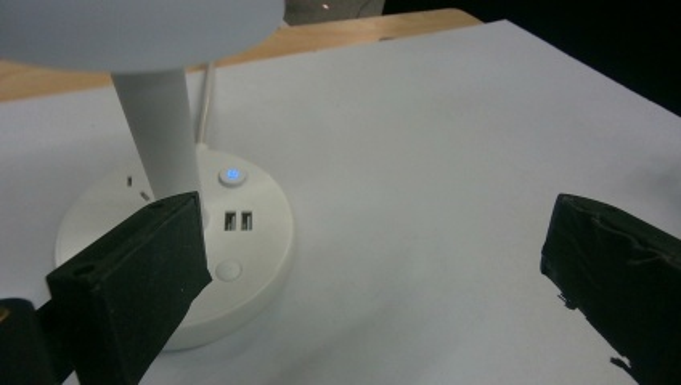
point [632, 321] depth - 2.5 in
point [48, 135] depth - 9.5 in
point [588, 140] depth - 15.0 in
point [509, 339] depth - 8.2 in
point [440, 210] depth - 10.5 in
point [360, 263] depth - 8.8 in
